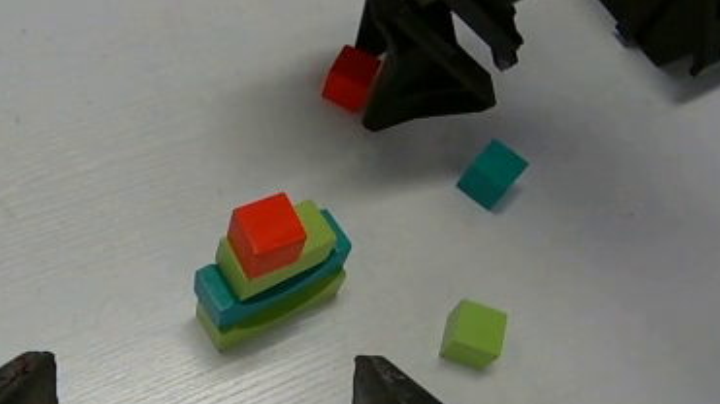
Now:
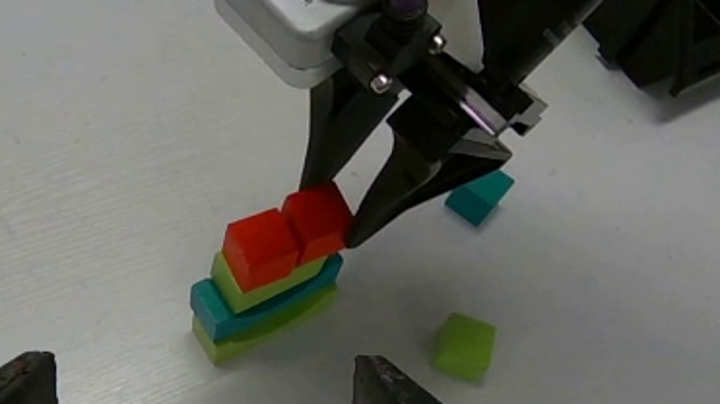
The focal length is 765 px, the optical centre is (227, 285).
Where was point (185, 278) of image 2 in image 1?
[189, 263]
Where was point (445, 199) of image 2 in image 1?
[456, 180]
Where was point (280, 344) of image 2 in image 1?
[286, 331]
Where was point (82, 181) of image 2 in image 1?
[84, 162]
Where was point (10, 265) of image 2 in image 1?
[10, 248]
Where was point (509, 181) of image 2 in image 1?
[522, 163]
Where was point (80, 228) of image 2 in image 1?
[82, 210]
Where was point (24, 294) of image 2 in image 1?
[24, 278]
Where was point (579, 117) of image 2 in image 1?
[595, 97]
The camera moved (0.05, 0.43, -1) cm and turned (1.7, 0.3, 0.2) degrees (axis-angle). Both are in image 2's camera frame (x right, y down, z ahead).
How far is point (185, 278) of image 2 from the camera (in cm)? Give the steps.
Same point in image 1: (189, 263)
Lens distortion: small
Corrected for the turn = (189, 263) rotated by (-1.7, -0.3, -0.2) degrees = (185, 286)
Disparity in y = 286 - 278 = 8 px, too small to triangulate
Depth ~ 43.0 cm
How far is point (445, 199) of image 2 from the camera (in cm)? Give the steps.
Same point in image 1: (456, 180)
Lens distortion: small
Corrected for the turn = (456, 180) rotated by (-1.7, -0.3, -0.2) degrees = (450, 202)
Disparity in x = 450 - 445 = 5 px, too small to triangulate
Depth ~ 46.8 cm
